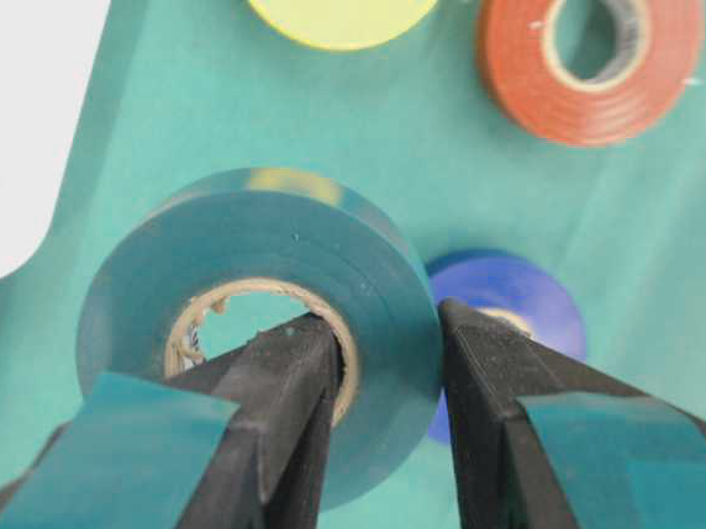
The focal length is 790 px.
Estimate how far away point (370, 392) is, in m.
0.154
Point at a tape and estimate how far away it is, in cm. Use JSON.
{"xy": [604, 110], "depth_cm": 27.4}
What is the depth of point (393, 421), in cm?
15.6
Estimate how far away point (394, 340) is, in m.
0.149
